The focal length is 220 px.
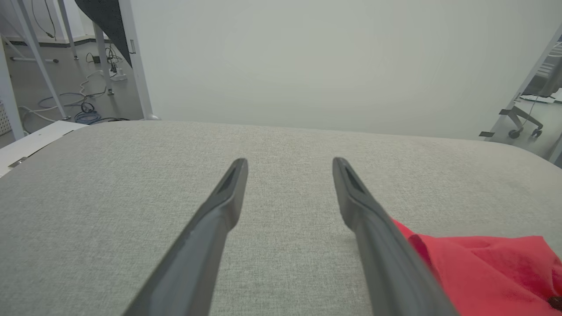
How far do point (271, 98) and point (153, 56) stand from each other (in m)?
0.335

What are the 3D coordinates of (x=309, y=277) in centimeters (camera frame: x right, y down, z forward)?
(2.6, 11.4, 18.9)

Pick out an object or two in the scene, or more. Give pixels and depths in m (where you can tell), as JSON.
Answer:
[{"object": "pale wall", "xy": [307, 62], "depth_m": 0.588}, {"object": "garment", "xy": [482, 268]}]

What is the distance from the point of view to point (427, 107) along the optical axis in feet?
2.253

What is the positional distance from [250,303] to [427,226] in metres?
0.216

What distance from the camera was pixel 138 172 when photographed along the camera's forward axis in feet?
0.901

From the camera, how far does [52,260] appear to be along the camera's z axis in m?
0.175

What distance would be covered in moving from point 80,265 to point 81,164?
16.6 cm

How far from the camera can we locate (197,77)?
1.959 ft

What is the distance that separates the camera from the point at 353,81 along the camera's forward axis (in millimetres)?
625

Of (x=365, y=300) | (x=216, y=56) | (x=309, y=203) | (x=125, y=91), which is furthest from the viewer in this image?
(x=125, y=91)

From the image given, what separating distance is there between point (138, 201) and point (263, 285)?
0.165 metres

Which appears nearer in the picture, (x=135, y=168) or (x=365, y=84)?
(x=135, y=168)

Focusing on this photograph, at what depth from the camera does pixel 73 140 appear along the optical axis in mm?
341

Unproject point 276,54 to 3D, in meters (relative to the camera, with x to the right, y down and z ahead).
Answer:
(-0.010, -0.256, 0.572)

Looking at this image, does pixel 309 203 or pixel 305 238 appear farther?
pixel 309 203

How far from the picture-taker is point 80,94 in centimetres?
130.1

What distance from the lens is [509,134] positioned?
5.025ft
